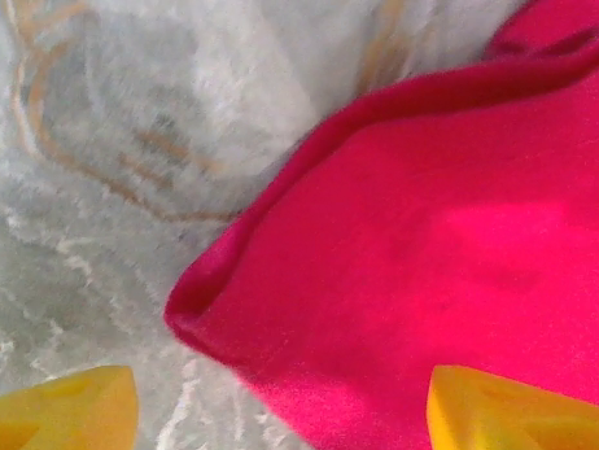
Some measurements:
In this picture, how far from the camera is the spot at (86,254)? about 0.097 m
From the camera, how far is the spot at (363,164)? about 0.106 m
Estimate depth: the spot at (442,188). about 0.111 m
